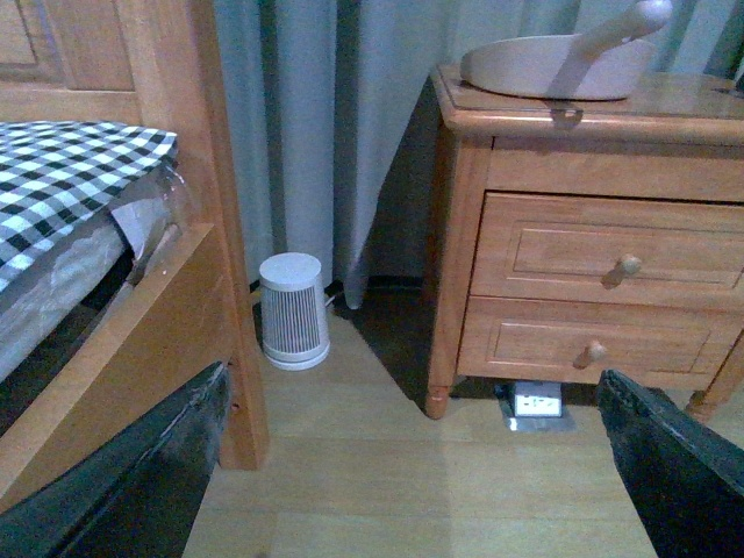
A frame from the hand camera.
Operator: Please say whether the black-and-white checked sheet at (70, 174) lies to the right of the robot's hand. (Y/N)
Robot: N
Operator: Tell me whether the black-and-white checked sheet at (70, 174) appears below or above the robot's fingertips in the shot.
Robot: above
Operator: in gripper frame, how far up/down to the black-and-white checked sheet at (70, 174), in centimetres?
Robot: down 2.0 cm
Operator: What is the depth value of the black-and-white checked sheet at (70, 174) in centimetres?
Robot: approximately 30.7 cm
